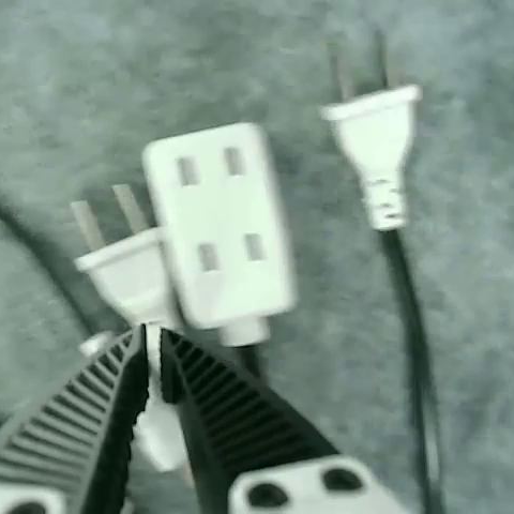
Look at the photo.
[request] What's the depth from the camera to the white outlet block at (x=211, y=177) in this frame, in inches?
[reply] It's about 4.5 inches away.
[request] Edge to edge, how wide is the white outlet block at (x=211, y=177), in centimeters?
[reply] My estimate is 2.9 centimeters.
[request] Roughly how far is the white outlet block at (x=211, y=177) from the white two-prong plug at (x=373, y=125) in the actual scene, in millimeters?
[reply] roughly 49 millimeters
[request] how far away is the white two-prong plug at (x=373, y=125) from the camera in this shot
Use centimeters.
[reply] Maybe 13.0 centimeters.
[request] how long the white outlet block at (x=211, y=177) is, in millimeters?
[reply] Roughly 47 millimeters.
